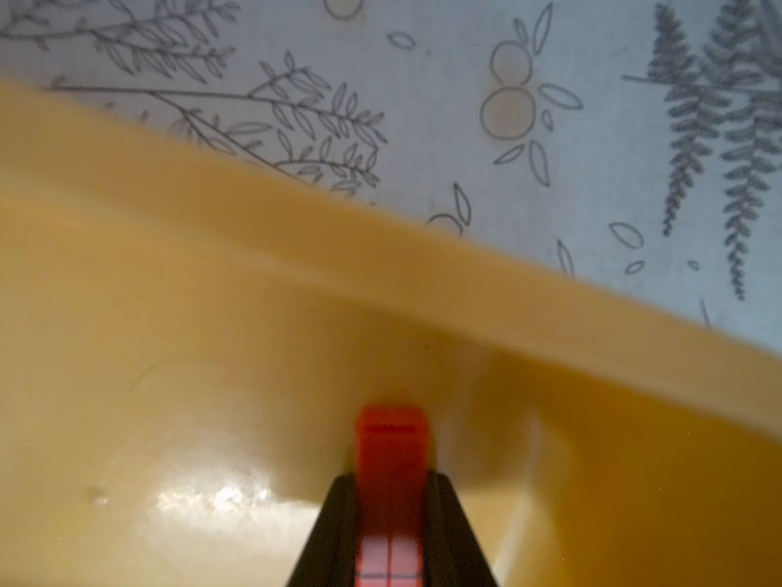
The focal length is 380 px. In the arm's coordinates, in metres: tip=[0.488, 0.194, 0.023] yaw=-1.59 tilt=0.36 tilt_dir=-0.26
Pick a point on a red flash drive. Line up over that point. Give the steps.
Red flash drive: at (393, 428)
Spot straight below the gripper: (392, 495)
Gap right in the picture: about 0.000 m
Gap up in the picture: about 0.020 m
Picture right, in the arm's axes = (cos(yaw), sin(yaw)) = (cos(-1.59), sin(-1.59)) = (-0.019, -1.000)
Picture up, in the arm's axes = (-sin(yaw), cos(yaw)) = (1.000, -0.019)
Move = gap right * picture right + gap up * picture up = 0.000 * (-0.019, -1.000) + 0.020 * (1.000, -0.019) = (0.020, 0.000) m
Goal = tip + move = (0.488, 0.194) + (0.020, 0.000) = (0.508, 0.194) m
Distance to move = sqrt(0.020^2 + 0.000^2) = 0.02000 m
Already lined up (within 0.02 m)? 0.02000 >= 0.02, so no
